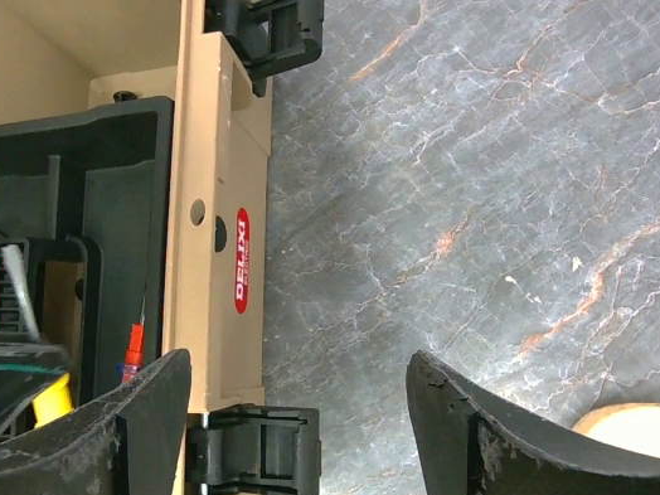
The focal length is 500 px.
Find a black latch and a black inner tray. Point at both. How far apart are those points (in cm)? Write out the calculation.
Black latch: pixel (260, 450), depth ≈ 28.4 cm
Black inner tray: pixel (86, 173), depth ≈ 33.9 cm
Gap in the image plane ≈ 21.5 cm
Depth gap = 33.9 - 28.4 = 5.5 cm
Total distance = sqrt(gap in the image plane^2 + depth gap^2) = sqrt(21.5^2 + 5.5^2) = 22.2 cm
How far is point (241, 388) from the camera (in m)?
0.356
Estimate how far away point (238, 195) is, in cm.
35.4
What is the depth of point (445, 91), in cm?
40.7
